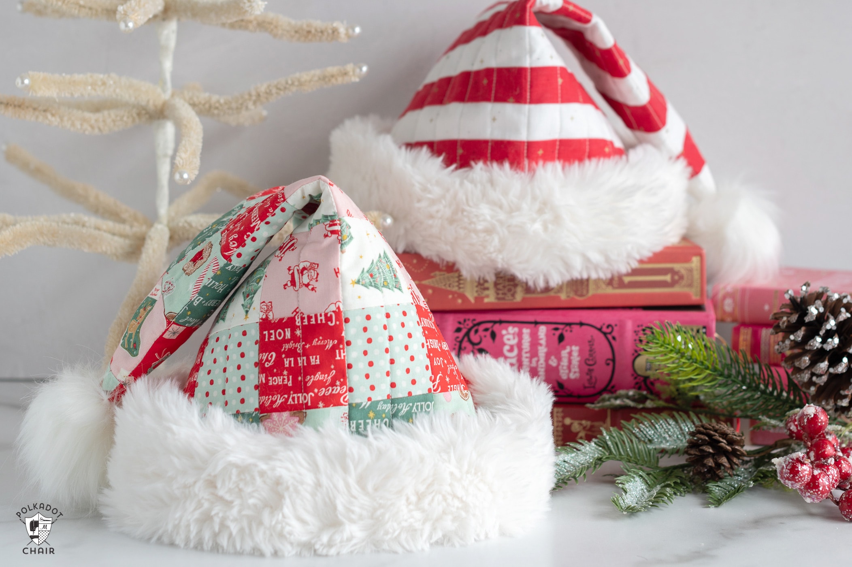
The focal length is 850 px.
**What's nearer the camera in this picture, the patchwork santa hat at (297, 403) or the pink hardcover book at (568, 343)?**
patchwork santa hat

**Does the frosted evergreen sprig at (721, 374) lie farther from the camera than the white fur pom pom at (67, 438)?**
yes

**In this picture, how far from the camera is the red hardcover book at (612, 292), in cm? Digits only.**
65.1

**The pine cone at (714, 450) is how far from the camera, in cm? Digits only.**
56.4

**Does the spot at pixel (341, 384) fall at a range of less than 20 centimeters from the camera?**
no

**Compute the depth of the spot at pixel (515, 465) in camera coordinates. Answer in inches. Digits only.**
19.3

